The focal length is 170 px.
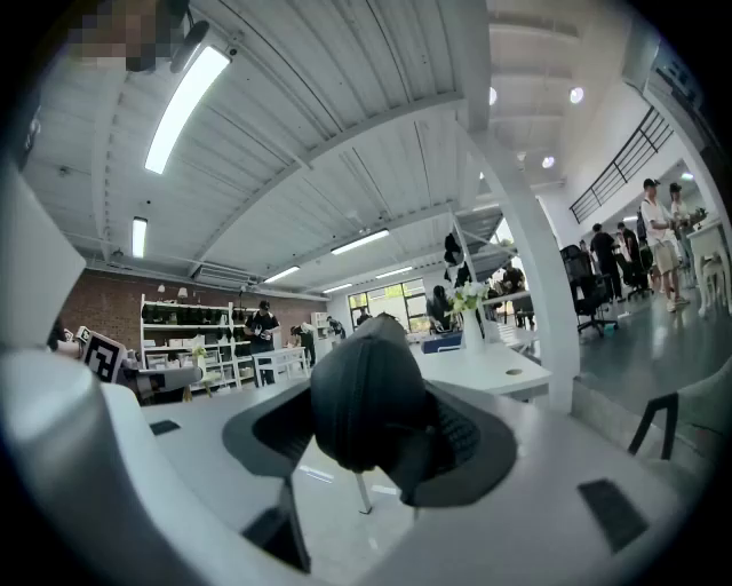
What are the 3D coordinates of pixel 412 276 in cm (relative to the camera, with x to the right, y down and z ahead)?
(146.6, -57.9, 565.3)

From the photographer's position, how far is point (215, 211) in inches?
79.97

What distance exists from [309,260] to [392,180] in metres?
2.663

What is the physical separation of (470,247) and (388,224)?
173.3 centimetres

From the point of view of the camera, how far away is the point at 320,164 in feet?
5.348

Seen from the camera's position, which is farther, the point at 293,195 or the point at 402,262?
the point at 402,262

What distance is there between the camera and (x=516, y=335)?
1.456m

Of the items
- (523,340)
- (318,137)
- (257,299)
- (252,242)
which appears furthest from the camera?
(257,299)

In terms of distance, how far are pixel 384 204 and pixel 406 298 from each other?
3415 mm

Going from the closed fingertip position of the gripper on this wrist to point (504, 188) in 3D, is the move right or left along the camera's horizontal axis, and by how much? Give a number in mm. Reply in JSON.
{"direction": "right", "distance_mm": 1169}

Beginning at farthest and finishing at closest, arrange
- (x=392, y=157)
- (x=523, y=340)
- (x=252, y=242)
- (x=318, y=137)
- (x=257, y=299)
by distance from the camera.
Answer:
(x=257, y=299)
(x=252, y=242)
(x=392, y=157)
(x=318, y=137)
(x=523, y=340)

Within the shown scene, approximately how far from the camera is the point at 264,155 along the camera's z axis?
149.6cm

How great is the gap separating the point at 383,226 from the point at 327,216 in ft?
3.786

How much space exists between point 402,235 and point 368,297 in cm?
251.9

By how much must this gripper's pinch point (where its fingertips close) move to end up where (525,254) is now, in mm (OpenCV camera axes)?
(1273, -368, 986)

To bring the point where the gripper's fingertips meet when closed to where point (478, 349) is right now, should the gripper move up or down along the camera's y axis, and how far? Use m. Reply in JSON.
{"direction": "down", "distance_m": 0.245}

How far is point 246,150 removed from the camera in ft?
4.447

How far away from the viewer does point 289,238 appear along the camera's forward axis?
332.8 centimetres

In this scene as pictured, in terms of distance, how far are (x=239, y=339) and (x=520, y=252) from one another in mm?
5485

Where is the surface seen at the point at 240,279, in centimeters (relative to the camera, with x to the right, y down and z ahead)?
(-346.0, -37.7, 406.1)

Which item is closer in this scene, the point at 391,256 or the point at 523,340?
the point at 523,340

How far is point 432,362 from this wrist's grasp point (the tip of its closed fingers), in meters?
0.948

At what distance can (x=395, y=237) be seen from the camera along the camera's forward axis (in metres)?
4.151

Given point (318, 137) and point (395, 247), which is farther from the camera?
point (395, 247)

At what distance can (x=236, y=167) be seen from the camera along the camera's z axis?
4.964ft

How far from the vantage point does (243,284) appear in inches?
166.76

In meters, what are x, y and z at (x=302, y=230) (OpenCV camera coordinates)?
(-1.296, -1.242, 3.166)
